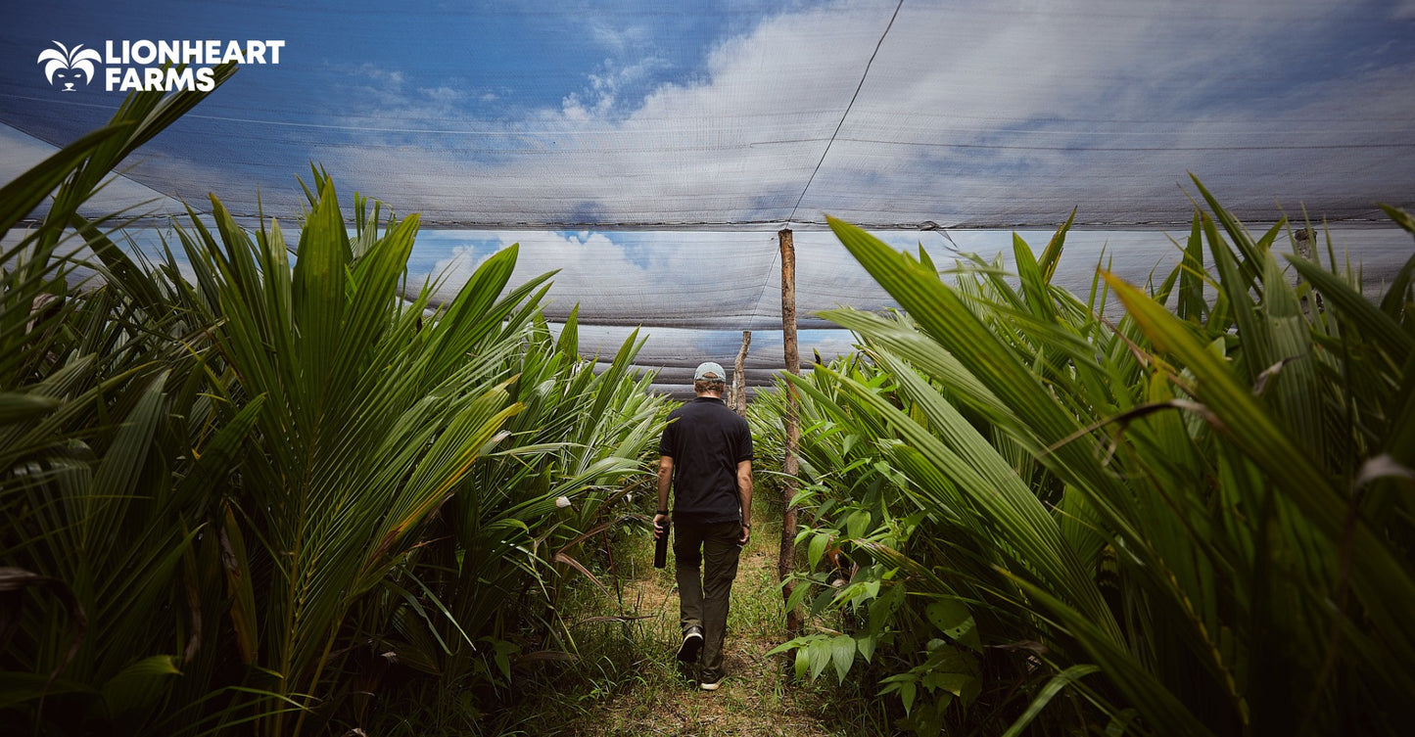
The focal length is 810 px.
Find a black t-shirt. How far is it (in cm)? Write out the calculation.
Location: (706, 460)
Edge pixels: (705, 396), (706, 524)
Span in the image = √((706 - 705)² + (524 - 396)²) = 128 px
True span ≈ 70.7 cm
Depth = focal length · true span / span in the image = 810 · 70.7 / 128 = 447.4 cm
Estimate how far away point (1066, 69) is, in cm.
516.1
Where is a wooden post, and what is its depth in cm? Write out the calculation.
Location: (791, 431)
Edge pixels: (785, 229), (791, 634)
Span in the image = √((791 - 785)² + (634 - 229)²) = 405 px
True span ≈ 248.2 cm
Depth = focal length · true span / span in the image = 810 · 248.2 / 405 = 496.4 cm
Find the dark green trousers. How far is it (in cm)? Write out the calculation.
Location: (706, 584)
Edge pixels: (705, 525), (709, 682)
Span in the image = √((709 - 705)² + (682 - 525)²) = 157 px
True span ≈ 86.3 cm
Depth = focal length · true span / span in the image = 810 · 86.3 / 157 = 445.2 cm
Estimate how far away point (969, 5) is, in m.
4.658
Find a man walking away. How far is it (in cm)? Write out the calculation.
Location: (705, 514)
Edge pixels: (705, 689), (708, 364)
Span in the image = √((708 - 705)² + (689 - 364)²) = 325 px
True span ≈ 180.0 cm
Depth = focal length · true span / span in the image = 810 · 180.0 / 325 = 448.6 cm
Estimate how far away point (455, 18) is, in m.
5.014
